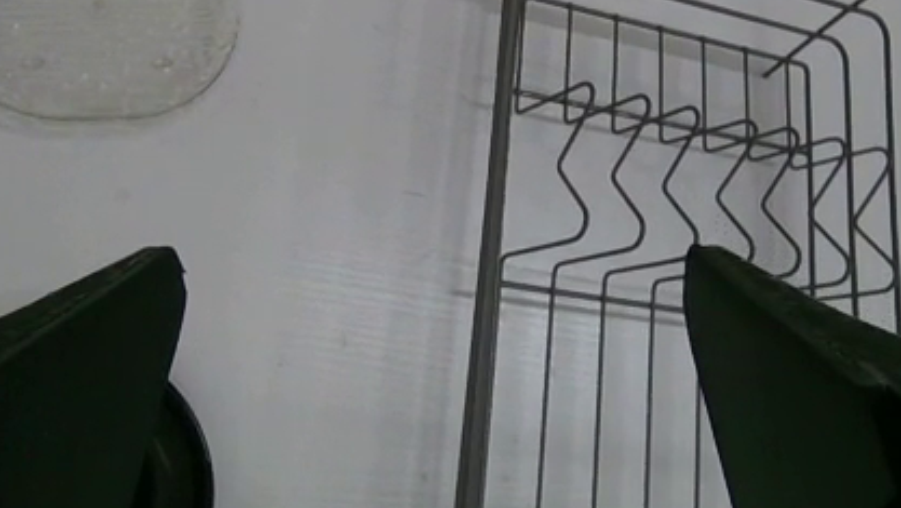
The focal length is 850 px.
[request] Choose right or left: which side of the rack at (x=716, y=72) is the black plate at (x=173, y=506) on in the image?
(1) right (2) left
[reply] 2
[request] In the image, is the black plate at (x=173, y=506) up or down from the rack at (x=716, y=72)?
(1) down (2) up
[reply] 1
